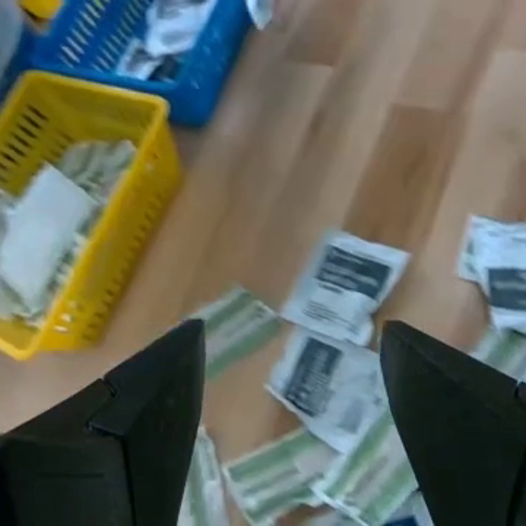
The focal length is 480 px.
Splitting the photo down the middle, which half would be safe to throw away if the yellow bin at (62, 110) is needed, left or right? right
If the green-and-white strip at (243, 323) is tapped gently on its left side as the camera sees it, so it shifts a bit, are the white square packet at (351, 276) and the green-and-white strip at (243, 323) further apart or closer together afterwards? closer together
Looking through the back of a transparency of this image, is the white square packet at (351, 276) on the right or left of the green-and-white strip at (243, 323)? left
